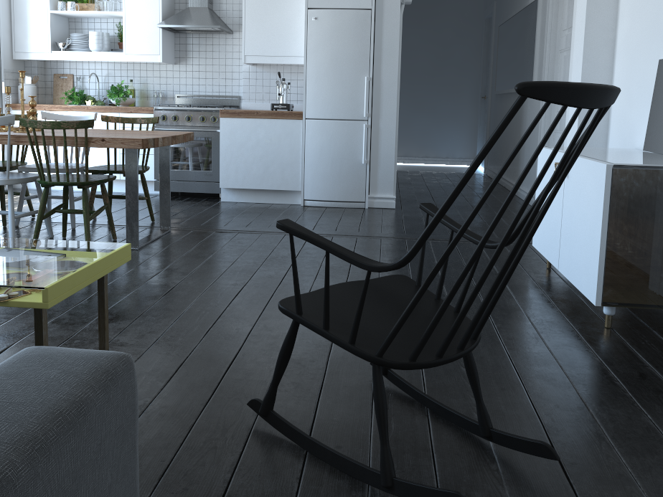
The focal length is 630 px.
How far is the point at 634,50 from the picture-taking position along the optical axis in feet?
12.2

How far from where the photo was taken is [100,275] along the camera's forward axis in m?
2.19

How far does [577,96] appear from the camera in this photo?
1227 millimetres

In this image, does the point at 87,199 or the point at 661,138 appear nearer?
the point at 661,138

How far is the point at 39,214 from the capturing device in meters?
3.91

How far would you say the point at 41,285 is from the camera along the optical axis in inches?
267

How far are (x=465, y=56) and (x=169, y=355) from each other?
29.2ft

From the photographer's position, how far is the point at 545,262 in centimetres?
401

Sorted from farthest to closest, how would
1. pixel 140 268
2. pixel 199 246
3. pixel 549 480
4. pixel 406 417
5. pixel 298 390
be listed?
pixel 199 246
pixel 140 268
pixel 298 390
pixel 406 417
pixel 549 480

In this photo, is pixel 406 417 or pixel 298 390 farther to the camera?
pixel 298 390

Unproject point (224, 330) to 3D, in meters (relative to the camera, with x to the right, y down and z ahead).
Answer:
(-0.45, 0.34, 2.68)

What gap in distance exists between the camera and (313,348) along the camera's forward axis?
253 cm

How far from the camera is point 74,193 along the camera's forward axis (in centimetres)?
628

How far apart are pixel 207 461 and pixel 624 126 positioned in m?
3.32

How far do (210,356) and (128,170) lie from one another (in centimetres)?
195

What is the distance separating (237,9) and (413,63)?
4511 millimetres

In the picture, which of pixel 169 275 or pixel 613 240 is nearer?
pixel 169 275

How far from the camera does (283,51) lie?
5.92 m

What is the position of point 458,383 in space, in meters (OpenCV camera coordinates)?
(0.44, 0.46, 2.25)

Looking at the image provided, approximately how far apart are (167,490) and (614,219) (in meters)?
6.49

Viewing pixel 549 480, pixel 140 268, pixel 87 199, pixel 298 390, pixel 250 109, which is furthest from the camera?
pixel 250 109

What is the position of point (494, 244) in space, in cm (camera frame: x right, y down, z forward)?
(45, -1, 175)

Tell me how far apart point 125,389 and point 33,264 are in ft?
17.5
